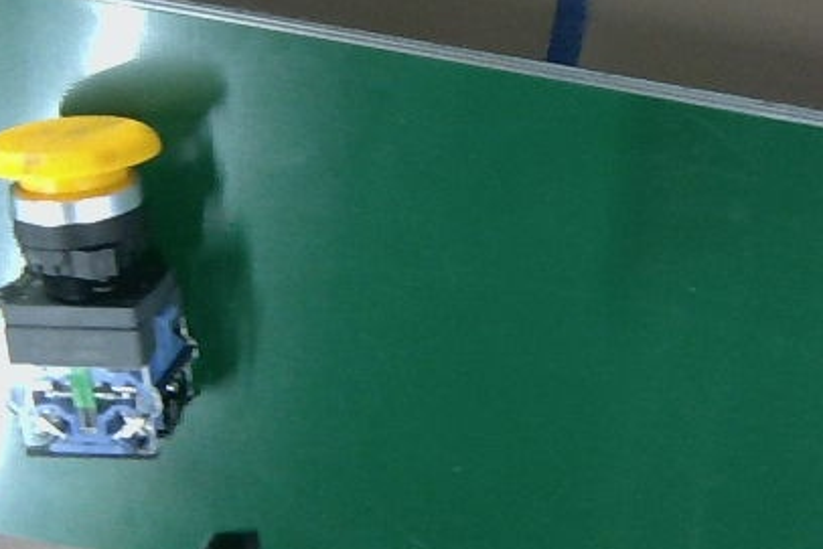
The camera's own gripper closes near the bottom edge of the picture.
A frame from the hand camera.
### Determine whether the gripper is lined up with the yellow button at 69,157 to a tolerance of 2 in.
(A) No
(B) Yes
(A) No

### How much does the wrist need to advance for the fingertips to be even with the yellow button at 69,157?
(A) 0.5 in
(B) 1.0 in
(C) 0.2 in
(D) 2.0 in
(D) 2.0 in

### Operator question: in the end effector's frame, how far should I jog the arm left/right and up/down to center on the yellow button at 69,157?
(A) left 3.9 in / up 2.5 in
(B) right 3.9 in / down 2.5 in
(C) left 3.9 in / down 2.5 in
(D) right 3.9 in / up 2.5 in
(A) left 3.9 in / up 2.5 in

